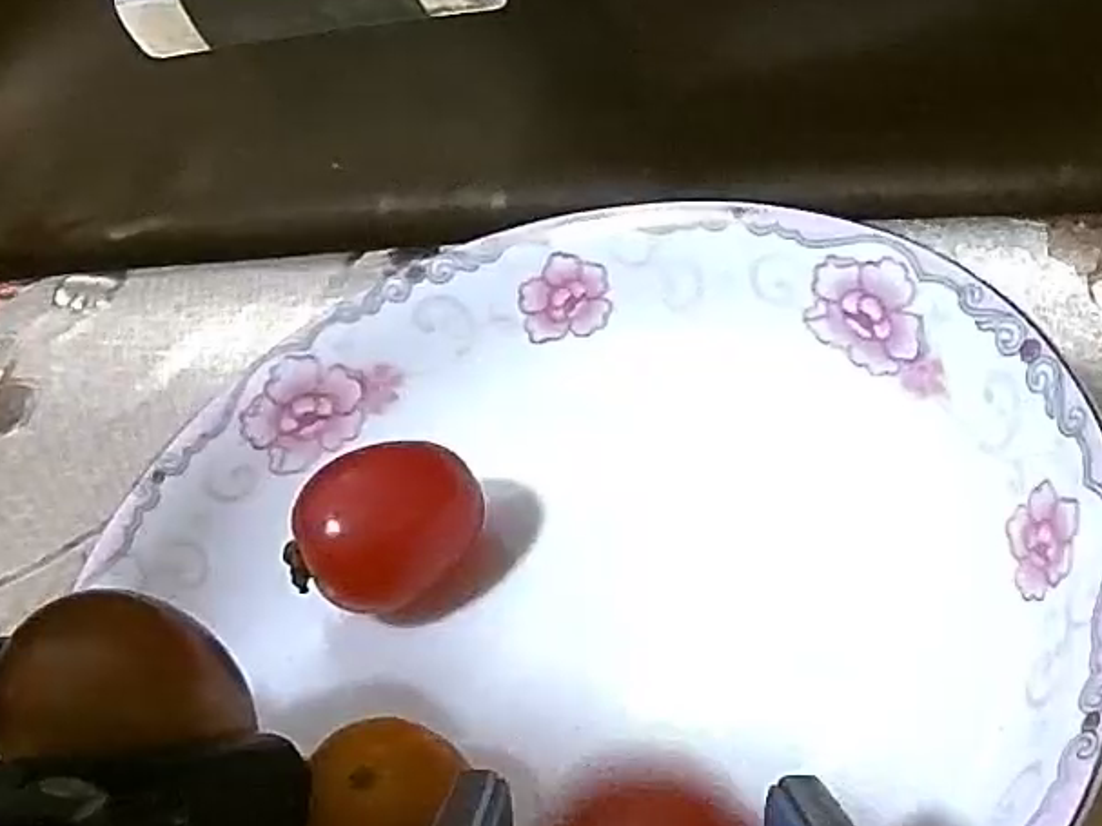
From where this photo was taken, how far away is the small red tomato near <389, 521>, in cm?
about 22.9 cm

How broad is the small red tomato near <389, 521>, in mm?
about 34 mm

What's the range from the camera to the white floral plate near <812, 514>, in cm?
about 22.8 cm

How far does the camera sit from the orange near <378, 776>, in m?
about 0.190 m

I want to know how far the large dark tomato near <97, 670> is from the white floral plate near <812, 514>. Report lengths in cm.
about 11.9 cm

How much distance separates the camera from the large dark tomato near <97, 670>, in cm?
about 17.4 cm

